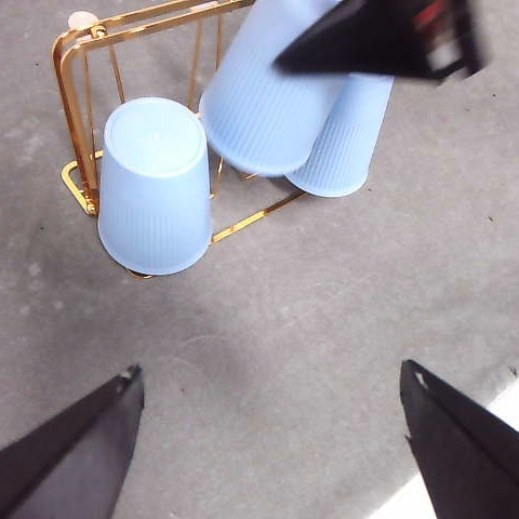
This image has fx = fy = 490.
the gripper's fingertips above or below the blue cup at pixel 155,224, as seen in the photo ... below
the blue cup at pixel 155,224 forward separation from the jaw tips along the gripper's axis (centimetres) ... 18.9
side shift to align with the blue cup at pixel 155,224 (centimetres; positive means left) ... 7.4
